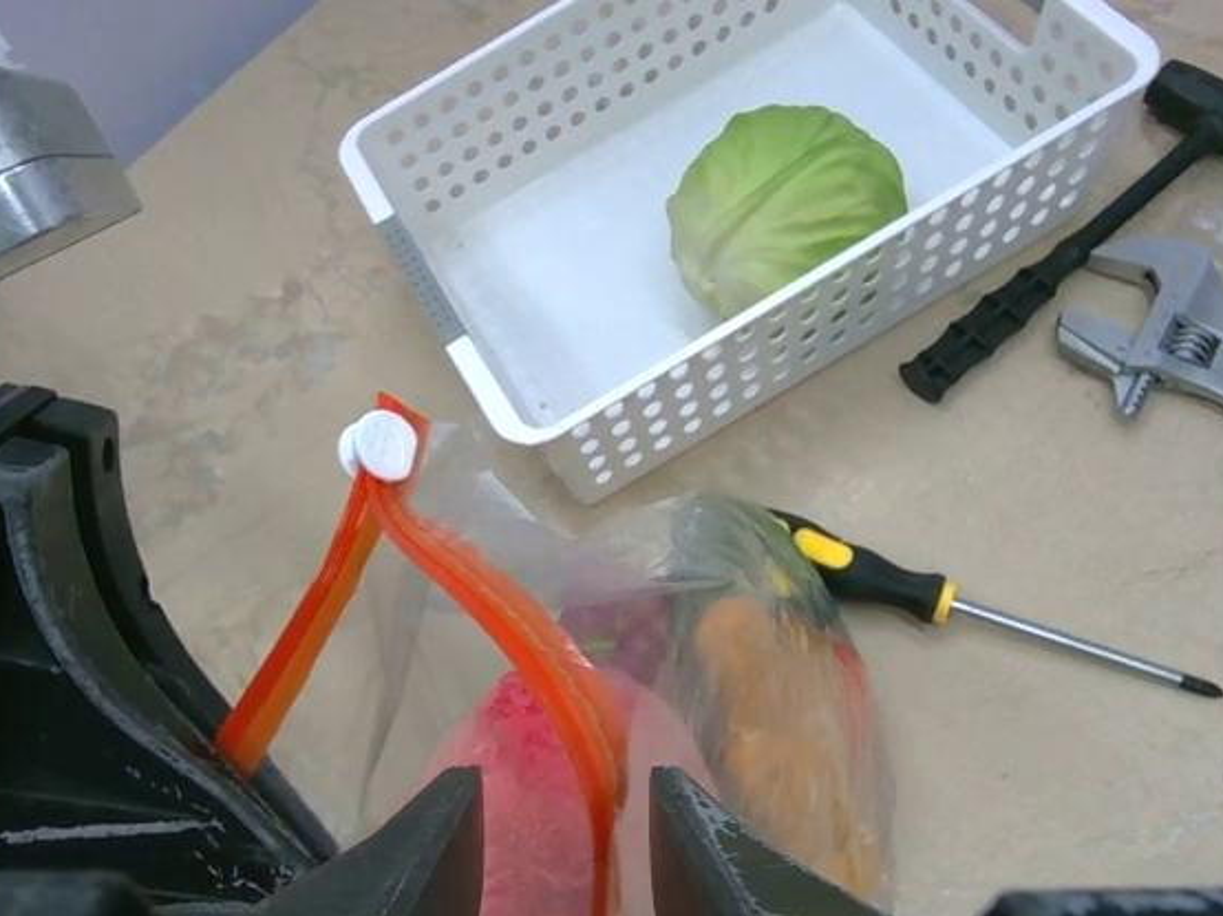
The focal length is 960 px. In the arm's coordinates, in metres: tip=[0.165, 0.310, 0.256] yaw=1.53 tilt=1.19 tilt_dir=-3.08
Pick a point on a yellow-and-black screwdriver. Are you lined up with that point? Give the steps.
Yellow-and-black screwdriver: at (862, 579)
Where the gripper would land if lowered straight down: (729, 908)
Gap right in the image ≈ 0.063 m
Gap up in the image ≈ 0.118 m
Image right, in the arm's axes = (cos(yaw), sin(yaw)) = (cos(1.53), sin(1.53)) = (0.041, 0.999)
Image up, in the arm's axes = (-sin(yaw), cos(yaw)) = (-0.999, 0.041)
Move = gap right × image right + gap up × image up = 0.063 × (0.041, 0.999) + 0.118 × (-0.999, 0.041) = (-0.115, 0.068) m
Target = tip + move = (0.165, 0.310) + (-0.115, 0.068) = (0.050, 0.378) m
Distance to move = √((-0.115)² + 0.068²) = 0.134 m
Lined up (within 0.02 m)? 0.134 ≥ 0.02, so no
